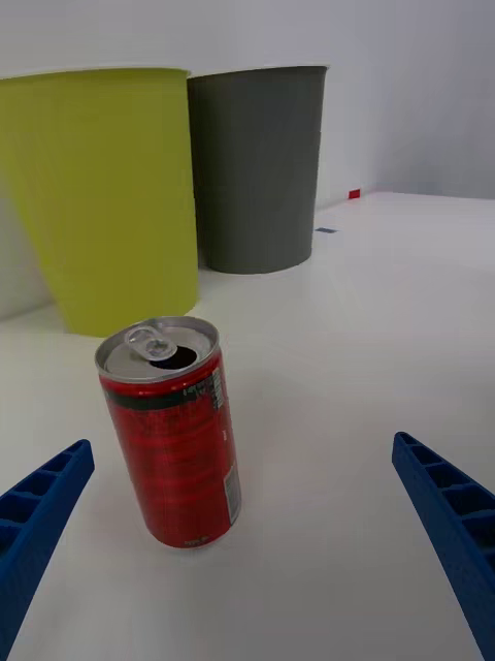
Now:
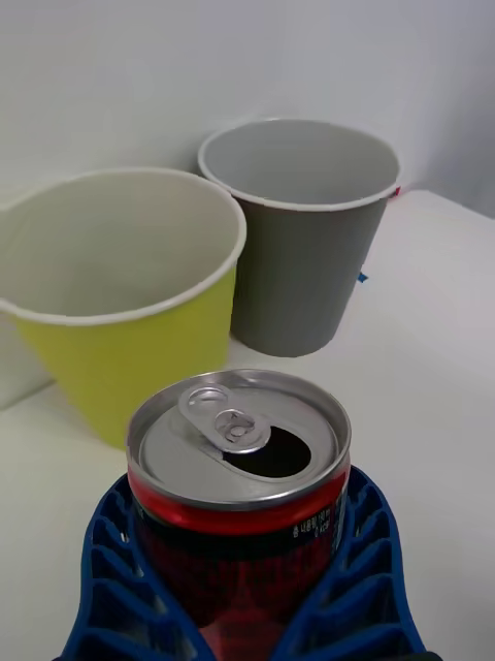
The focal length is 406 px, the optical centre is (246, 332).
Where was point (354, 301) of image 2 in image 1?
[322, 246]
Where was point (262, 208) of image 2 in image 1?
[214, 78]
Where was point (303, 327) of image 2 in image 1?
[269, 230]
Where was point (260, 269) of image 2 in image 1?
[219, 156]
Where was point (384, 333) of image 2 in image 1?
[353, 257]
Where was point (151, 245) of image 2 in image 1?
hidden
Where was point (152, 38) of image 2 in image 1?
out of view
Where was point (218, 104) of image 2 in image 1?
[180, 62]
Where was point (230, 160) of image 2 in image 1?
hidden
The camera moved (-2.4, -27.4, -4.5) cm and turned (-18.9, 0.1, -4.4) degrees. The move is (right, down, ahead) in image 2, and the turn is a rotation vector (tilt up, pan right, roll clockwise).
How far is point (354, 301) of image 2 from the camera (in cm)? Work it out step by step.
Match in image 1: (322, 246)
Lens distortion: small
With the camera's turn undone = (322, 246) rotated by (18.9, -0.1, 4.4) degrees = (344, 97)
Shift in y = 97 - 301 = -204 px
Pixels from centre = 97 - 332 = -235 px
Depth = (focal length · move down - pixels from centre · move ahead) / shift = (406 · (-27.4) - (-235) · (-4.5)) / (-204) = (-11124.4 - 1057.5) / (-204) = -12181.9 / (-204) = 59.7 cm
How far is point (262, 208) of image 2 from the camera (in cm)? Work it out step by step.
Match in image 1: (214, 78)
Lens distortion: small
With the camera's turn undone = (214, 78) rotated by (18.9, -0.1, 4.4) degrees = (235, -171)
Shift in y = -171 - 208 = -379 px
Pixels from centre = -171 - 332 = -503 px
Depth = (focal length · move down - pixels from centre · move ahead) / shift = (406 · (-27.4) - (-503) · (-4.5)) / (-379) = (-11124.4 - 2263.5) / (-379) = -13387.9 / (-379) = 35.3 cm
